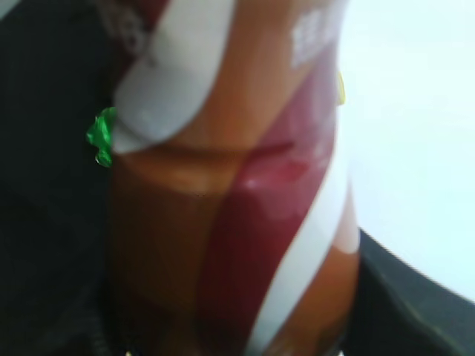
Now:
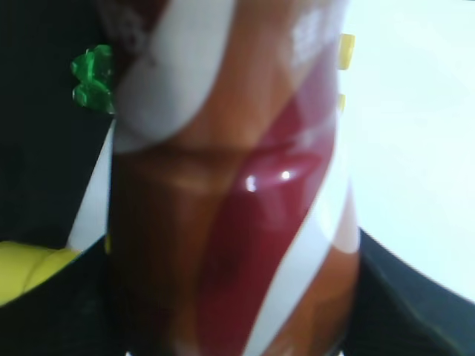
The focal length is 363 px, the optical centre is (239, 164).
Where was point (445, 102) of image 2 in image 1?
[455, 37]
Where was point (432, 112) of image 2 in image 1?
[445, 52]
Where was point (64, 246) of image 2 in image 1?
hidden
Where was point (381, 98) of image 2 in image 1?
[387, 56]
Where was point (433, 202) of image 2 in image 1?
out of view
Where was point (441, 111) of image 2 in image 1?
[454, 48]
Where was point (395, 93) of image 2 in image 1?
[400, 47]
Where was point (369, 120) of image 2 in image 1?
[381, 83]
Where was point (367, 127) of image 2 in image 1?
[381, 90]
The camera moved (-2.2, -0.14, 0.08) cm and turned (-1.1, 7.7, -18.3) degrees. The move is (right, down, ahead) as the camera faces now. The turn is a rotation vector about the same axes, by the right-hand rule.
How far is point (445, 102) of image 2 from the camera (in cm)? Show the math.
Match in image 1: (455, 37)
Lens distortion: small
With the camera's turn undone = (455, 37) rotated by (1.1, -7.7, 18.3) degrees = (422, 101)
Shift in x = 422 - 445 = -23 px
Pixels from centre = 422 - 239 = 183 px
Depth = (focal length * move right - pixels from centre * move ahead) / shift = (363 * (-2.2) - 183 * 0.08) / (-23) = (-798.6 - 14.64) / (-23) = -813.24 / (-23) = 35.4 cm
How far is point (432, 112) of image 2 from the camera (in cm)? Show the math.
Match in image 1: (445, 52)
Lens distortion: small
With the camera's turn undone = (445, 52) rotated by (1.1, -7.7, 18.3) degrees = (410, 111)
Shift in x = 410 - 432 = -22 px
Pixels from centre = 410 - 239 = 171 px
Depth = (focal length * move right - pixels from centre * move ahead) / shift = (363 * (-2.2) - 171 * 0.08) / (-22) = (-798.6 - 13.68) / (-22) = -812.28 / (-22) = 36.9 cm
